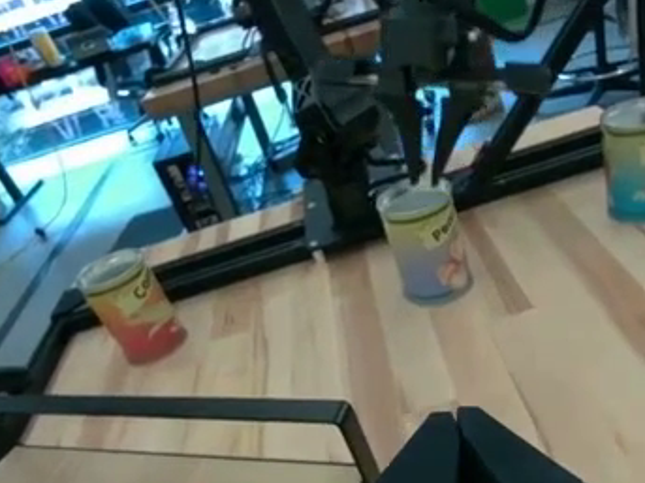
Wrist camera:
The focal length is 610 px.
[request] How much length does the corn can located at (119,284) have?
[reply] 112 mm
